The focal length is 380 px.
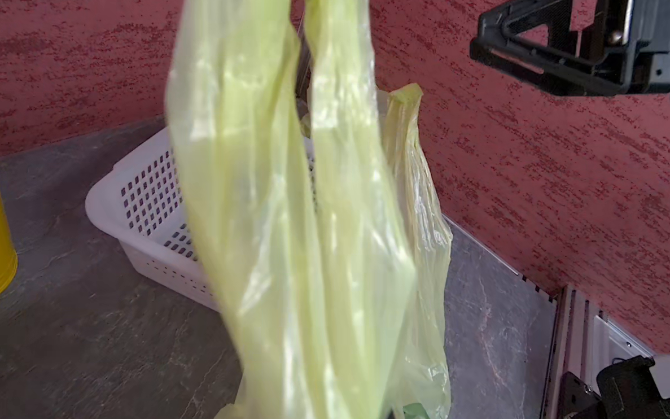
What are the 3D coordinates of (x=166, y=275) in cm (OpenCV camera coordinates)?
(-17.5, 6.4, 42.2)

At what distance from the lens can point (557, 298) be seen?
0.736 meters

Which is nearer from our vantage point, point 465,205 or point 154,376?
point 154,376

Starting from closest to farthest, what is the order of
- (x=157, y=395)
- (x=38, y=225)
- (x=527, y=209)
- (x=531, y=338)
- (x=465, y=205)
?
(x=157, y=395) < (x=38, y=225) < (x=531, y=338) < (x=527, y=209) < (x=465, y=205)

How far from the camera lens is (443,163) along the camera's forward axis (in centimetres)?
78.5

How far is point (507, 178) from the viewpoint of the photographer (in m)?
0.722

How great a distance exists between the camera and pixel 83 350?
38.4 cm

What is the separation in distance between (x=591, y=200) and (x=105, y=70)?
799 millimetres

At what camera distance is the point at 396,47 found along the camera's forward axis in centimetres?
74.7

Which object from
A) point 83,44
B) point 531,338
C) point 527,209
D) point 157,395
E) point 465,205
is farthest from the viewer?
point 465,205

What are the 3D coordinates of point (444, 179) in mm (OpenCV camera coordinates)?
(238, -61, 800)

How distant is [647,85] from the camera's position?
0.183 meters

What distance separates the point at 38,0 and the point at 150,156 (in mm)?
194

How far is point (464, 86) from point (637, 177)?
1.079ft

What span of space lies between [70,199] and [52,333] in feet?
0.538

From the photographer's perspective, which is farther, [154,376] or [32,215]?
[32,215]

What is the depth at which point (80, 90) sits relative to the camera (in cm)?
52.9

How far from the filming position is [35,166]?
497mm

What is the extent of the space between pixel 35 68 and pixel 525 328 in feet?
2.491

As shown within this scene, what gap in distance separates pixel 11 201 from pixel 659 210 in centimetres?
92.0

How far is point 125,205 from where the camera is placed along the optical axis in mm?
417

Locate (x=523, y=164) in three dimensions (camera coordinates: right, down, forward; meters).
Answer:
(0.361, -0.081, 0.695)

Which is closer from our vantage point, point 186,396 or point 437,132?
point 186,396
